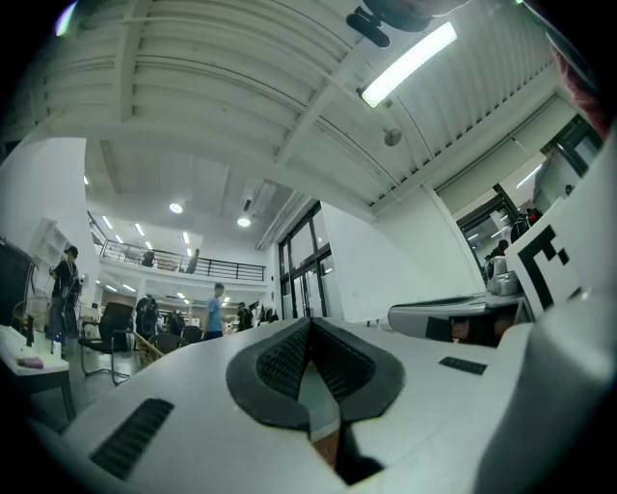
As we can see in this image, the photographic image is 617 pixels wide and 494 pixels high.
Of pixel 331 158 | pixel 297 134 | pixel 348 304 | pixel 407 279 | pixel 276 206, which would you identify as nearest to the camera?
pixel 297 134

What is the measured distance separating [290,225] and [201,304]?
5.076 meters

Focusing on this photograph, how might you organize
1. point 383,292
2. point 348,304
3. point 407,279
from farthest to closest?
point 348,304, point 383,292, point 407,279

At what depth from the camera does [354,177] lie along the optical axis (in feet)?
6.427

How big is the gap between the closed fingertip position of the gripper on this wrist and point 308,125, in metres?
1.564

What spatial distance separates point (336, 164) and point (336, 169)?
7.8cm

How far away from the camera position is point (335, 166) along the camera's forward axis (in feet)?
5.818

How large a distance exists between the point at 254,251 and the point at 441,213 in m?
6.864

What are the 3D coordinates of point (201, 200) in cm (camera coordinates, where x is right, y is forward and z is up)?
(-421.9, 475.2, 179.6)

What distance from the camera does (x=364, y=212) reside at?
7.677ft

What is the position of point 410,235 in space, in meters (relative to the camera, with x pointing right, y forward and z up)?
(1.583, 2.030, 0.166)

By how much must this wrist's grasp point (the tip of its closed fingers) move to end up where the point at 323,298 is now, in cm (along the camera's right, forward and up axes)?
(37.2, 378.8, -139.9)

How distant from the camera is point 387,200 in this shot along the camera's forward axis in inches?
91.00

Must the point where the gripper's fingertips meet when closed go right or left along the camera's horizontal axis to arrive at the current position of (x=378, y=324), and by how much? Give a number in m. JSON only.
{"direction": "right", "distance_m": 0.836}

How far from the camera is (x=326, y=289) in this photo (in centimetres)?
391.0

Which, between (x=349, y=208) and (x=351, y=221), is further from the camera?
(x=351, y=221)

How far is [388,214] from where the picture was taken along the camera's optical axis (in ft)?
7.777

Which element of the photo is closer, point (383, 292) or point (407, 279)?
point (407, 279)

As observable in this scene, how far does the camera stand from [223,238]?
6139 mm

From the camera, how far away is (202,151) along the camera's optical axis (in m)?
1.086

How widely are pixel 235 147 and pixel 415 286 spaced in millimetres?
2889

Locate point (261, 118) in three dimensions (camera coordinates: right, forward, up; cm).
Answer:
(-47.5, 112.8, 127.2)

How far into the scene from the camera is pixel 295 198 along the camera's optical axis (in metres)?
4.707

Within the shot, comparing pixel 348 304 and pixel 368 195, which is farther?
pixel 348 304

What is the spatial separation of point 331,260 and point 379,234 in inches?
67.88

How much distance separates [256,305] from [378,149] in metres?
7.244

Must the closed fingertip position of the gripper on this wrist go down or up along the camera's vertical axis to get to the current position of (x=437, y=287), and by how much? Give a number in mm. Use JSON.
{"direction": "down", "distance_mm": 510}
